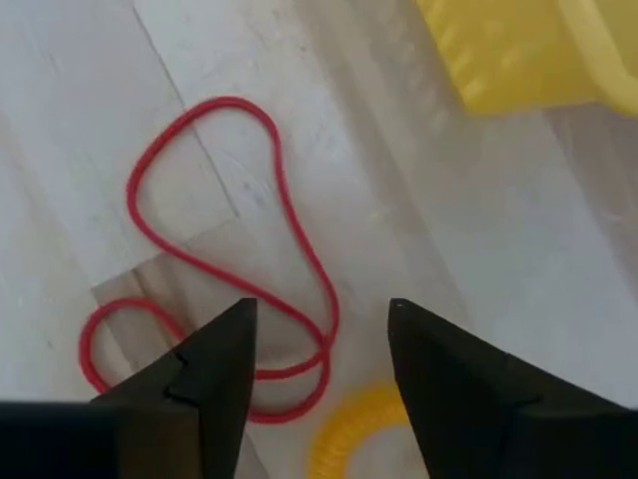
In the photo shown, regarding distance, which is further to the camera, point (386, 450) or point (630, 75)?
point (386, 450)

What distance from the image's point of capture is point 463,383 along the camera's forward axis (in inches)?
2.83

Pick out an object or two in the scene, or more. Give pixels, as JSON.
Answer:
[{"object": "orange ring", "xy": [351, 425]}]

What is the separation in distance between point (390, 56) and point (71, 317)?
0.110m

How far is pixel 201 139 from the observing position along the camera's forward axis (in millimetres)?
112

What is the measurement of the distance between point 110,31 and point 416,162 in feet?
0.291

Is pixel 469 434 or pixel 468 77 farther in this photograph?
pixel 468 77

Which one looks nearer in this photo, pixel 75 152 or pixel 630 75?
pixel 630 75

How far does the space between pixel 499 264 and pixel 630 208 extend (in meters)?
0.041

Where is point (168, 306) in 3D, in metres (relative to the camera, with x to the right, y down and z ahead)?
(-0.040, 0.018, 0.110)

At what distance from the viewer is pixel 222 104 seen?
0.368 feet

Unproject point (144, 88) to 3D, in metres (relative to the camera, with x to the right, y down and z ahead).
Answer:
(-0.046, -0.040, 0.110)

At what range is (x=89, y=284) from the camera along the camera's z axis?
0.108m

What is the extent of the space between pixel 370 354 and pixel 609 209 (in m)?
0.078

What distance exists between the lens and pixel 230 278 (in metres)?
0.111

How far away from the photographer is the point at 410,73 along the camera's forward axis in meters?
0.119

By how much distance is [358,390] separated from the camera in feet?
0.382

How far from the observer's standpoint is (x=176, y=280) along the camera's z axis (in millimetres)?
111
